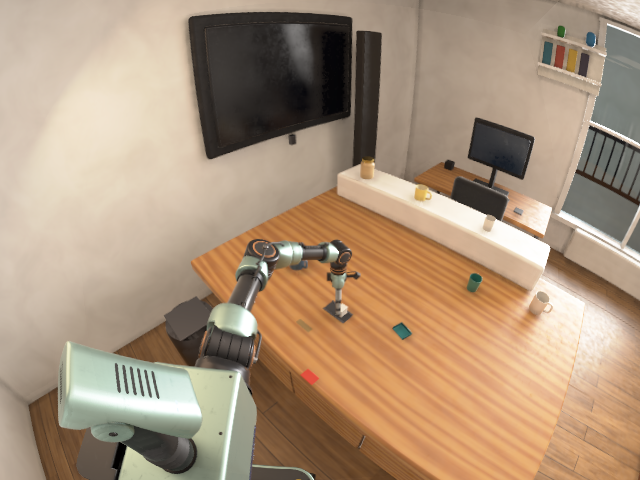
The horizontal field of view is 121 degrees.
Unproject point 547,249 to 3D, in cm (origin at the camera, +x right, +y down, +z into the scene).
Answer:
(122.6, 5.1, 132.1)

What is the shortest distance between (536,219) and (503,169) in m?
0.516

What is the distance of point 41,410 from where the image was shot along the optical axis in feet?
4.538

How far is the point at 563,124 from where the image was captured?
2.272m

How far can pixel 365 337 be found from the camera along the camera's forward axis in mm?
1172

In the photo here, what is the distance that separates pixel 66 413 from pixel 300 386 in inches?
60.72

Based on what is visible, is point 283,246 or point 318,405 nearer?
point 283,246

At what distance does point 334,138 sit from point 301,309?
1.971m

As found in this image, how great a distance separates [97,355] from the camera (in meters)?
0.213

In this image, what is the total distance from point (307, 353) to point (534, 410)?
935 mm

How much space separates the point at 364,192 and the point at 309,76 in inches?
41.81

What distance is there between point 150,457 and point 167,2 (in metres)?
2.011

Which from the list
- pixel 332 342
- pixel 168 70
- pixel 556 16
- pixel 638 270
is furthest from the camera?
pixel 638 270

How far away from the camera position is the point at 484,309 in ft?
4.103

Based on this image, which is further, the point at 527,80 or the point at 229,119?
the point at 527,80

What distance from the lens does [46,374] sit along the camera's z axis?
1490mm

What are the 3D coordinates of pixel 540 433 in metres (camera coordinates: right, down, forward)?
(0.807, 0.708, 0.744)

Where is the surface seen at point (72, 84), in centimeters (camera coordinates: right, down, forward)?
(-131.4, -82.6, 108.4)

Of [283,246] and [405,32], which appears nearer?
[283,246]

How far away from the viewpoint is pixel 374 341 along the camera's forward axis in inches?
45.44

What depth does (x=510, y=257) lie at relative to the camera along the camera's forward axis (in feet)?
4.358

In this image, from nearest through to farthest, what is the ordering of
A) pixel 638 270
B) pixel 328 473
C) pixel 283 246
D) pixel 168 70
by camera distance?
1. pixel 283 246
2. pixel 328 473
3. pixel 168 70
4. pixel 638 270

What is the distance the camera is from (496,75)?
2.574 meters
